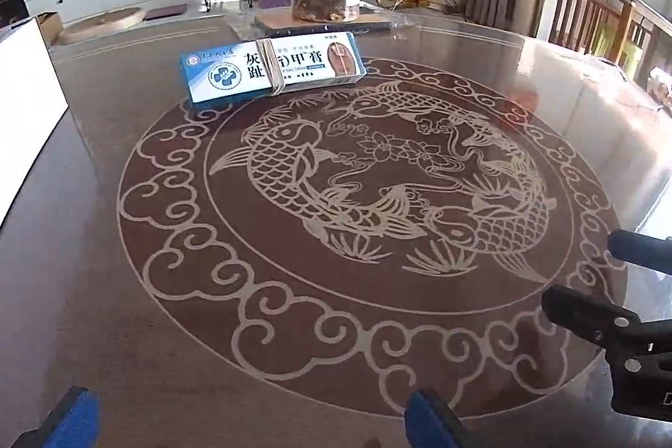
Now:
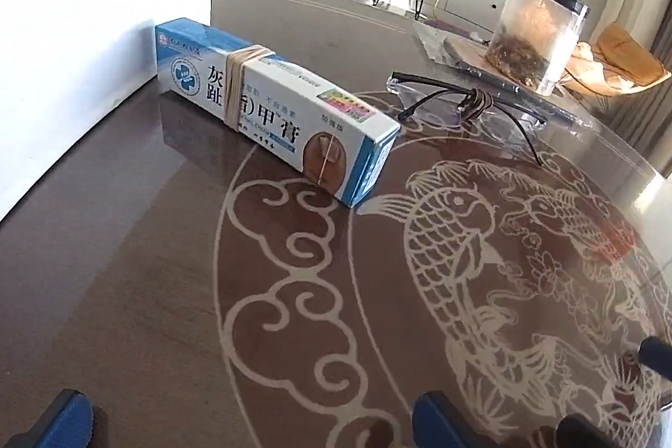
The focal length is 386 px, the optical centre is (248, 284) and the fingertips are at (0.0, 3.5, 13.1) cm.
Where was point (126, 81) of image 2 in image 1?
[22, 165]
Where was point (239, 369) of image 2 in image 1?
[162, 297]
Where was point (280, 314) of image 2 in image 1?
[177, 255]
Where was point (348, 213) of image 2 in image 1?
[203, 176]
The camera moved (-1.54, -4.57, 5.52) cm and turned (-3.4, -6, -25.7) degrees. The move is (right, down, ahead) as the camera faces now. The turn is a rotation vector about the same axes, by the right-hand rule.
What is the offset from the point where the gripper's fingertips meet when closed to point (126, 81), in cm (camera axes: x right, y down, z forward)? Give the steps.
Same point in image 1: (22, 165)
Lens distortion: too large to triangulate
Estimated depth ≈ 19.1 cm
Right of the camera ≈ -7.0 cm
Down from the camera ≈ -11.6 cm
From the fingertips = (right, down, depth) − fingertips = (-7.0, -11.6, 19.1) − (0.0, 3.5, 13.1) = (-7.0, -15.1, 6.0) cm
Would closing now pinch that exact spot? no
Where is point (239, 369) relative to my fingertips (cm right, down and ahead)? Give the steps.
Same point in image 1: (162, 297)
Lens distortion: small
Without the rotation = (162, 297) rotated by (3.4, 6, 25.7) degrees = (210, 246)
Parallax in y = 246 − 369 = -123 px
Pixels from centre = 246 − 284 = -38 px
Depth = (focal length × move down − pixels from centre × move ahead) / parallax = (386 × (-4.57) − (-38) × 5.52) / (-123) = (-1764.02 − (-209.76)) / (-123) = -1554.26 / (-123) = 12.6 cm
Right of the camera = (x − centre x) × depth / focal length = (239 − 248) × 12.6 / 386 = -0.3 cm
Down from the camera = (y − centre y) × depth / focal length = (369 − 284) × 12.6 / 386 = 2.8 cm
From the fingertips = (right, down, depth) − fingertips = (-0.3, 2.8, 12.6) − (0.0, 3.5, 13.1) = (-0.3, -0.7, -0.5) cm
Would closing now pinch that exact spot? yes
